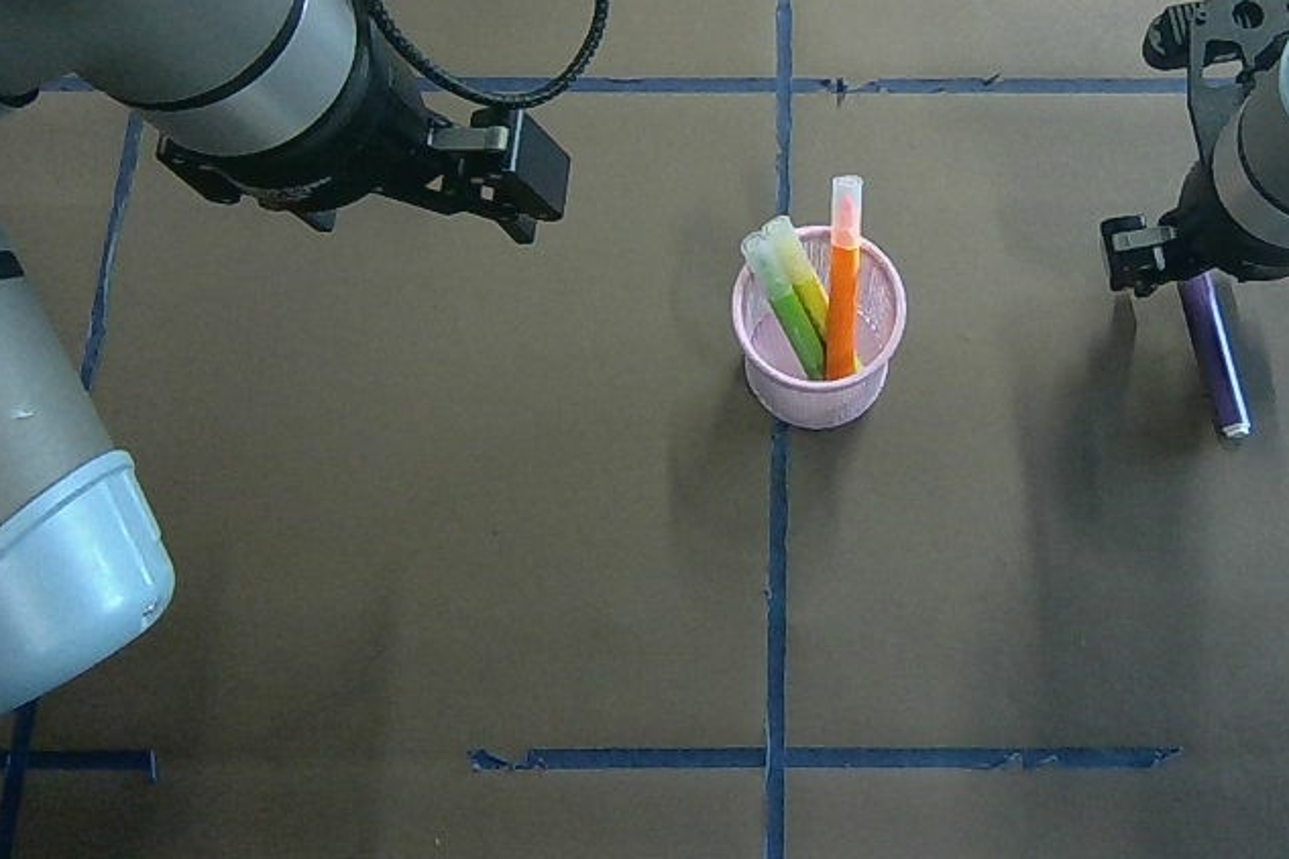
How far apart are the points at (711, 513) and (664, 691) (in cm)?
9.8
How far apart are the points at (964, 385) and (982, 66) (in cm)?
21.0
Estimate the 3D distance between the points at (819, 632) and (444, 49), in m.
0.429
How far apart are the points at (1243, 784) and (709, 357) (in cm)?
37.1
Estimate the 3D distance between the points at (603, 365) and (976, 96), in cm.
28.6
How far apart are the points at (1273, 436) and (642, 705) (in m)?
0.387
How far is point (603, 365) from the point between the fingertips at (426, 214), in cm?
22.0
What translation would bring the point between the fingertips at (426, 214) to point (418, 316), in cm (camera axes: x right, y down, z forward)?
-6.2, 5.4, 20.9
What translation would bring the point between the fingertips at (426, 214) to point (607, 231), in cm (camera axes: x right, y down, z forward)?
4.8, 0.3, 22.5
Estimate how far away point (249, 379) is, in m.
0.827
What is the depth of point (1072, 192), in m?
0.872
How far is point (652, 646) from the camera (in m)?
0.779
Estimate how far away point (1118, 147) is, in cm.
88.8
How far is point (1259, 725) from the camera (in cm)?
76.6
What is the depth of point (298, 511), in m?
0.798
